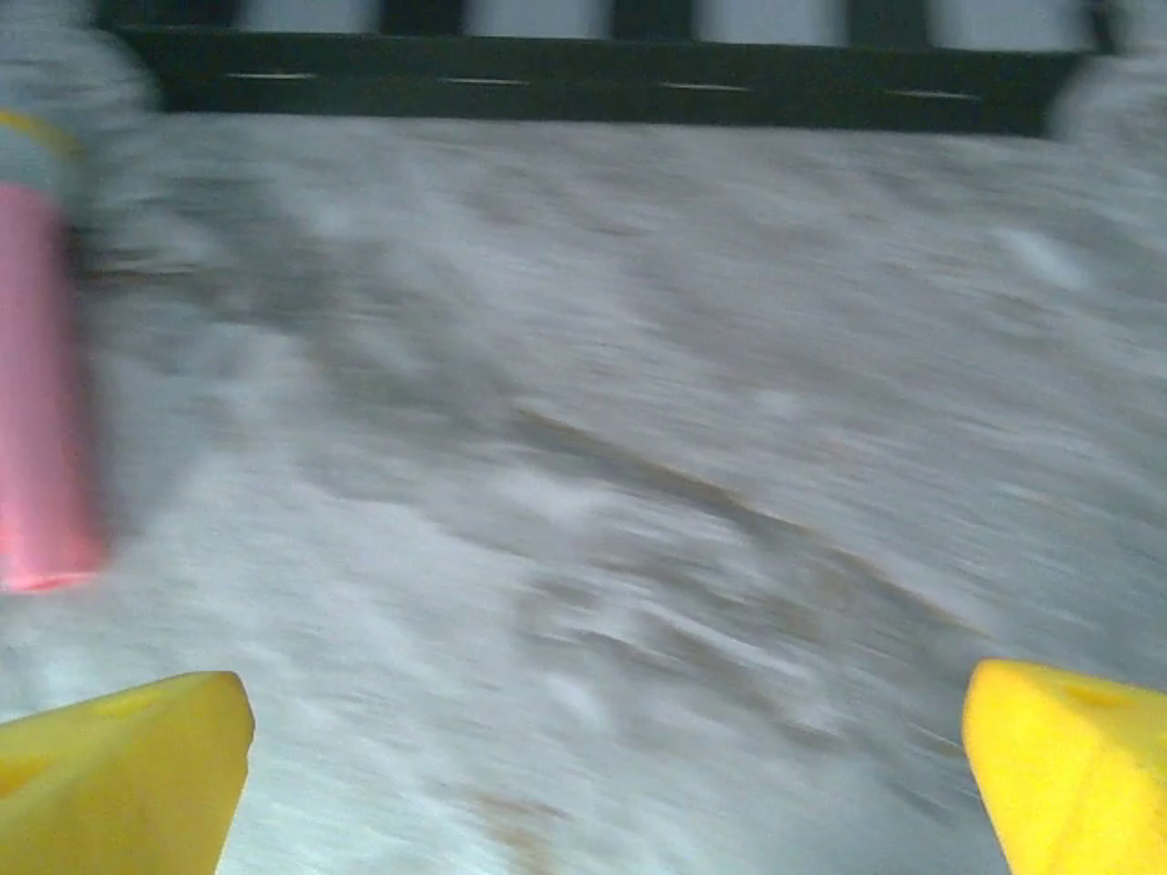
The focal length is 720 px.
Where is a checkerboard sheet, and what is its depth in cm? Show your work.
Position in the image: (604, 73)
Endpoints: (152, 68), (1078, 68)
Span in the image = 1078 − 152 = 926 px
Actual span ≈ 33.0 cm
Depth = focal length × actual span / span in the image = 720 × 33.0 / 926 = 25.7 cm
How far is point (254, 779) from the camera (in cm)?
21.2
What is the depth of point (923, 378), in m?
0.24
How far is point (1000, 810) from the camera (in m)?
0.09
